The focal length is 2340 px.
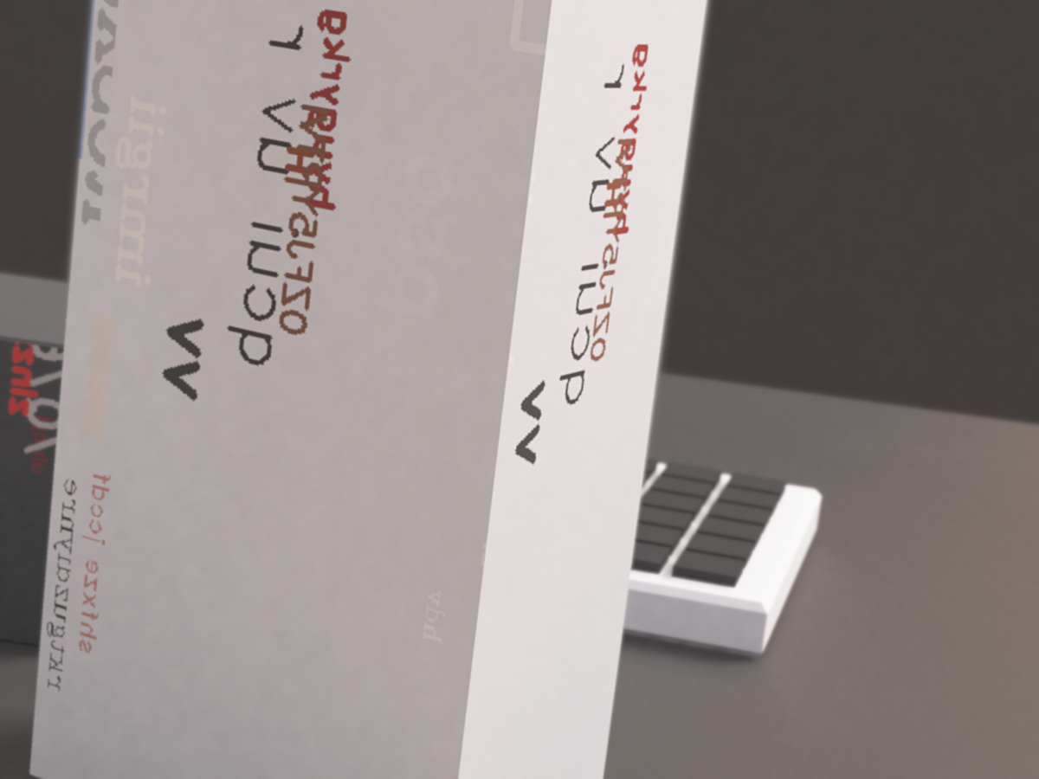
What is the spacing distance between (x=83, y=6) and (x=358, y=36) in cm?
81.1

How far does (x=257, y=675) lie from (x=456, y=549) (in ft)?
0.160

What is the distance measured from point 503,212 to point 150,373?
0.078m

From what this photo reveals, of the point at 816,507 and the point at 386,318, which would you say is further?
the point at 816,507

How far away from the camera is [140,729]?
42.6cm

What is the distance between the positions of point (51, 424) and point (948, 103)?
71.0 cm

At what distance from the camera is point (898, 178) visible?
113.5 cm

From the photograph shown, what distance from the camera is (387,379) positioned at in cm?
39.1

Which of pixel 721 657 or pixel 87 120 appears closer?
pixel 87 120

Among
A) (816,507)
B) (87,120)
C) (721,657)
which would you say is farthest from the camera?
(816,507)

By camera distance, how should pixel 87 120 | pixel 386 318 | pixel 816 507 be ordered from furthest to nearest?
1. pixel 816 507
2. pixel 87 120
3. pixel 386 318

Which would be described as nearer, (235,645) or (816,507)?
(235,645)

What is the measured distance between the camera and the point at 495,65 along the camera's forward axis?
373 mm

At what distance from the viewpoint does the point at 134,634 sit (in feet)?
1.390

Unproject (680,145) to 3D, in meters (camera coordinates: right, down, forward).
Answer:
(0.029, -0.044, 0.420)

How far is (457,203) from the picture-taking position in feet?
1.247

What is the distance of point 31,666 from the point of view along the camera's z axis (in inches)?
19.68

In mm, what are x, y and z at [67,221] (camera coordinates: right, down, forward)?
(-229, -85, 1184)

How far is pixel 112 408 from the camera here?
1.377 feet

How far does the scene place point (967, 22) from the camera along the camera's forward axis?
3.667 ft

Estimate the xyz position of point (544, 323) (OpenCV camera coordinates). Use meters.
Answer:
(0.004, -0.011, 0.387)
